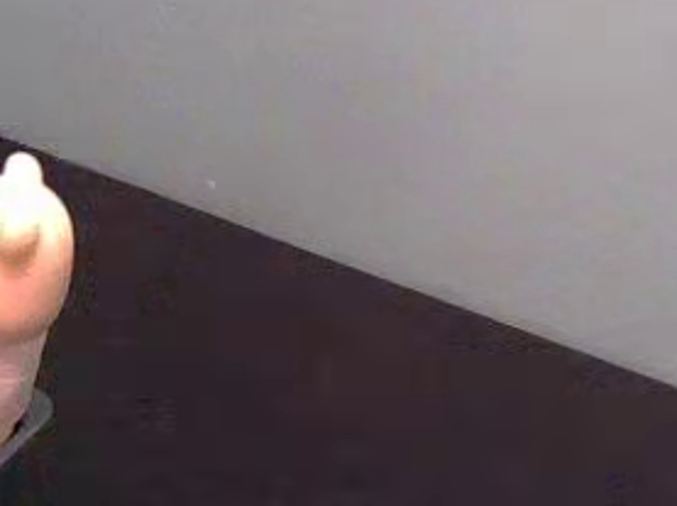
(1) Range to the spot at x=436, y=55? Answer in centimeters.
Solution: 38.9
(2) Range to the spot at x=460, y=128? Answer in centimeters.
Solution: 39.9
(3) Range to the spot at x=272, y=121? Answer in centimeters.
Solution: 42.8
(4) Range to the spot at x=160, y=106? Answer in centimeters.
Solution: 44.4
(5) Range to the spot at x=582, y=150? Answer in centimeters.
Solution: 38.6
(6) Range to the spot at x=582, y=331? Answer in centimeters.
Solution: 42.0
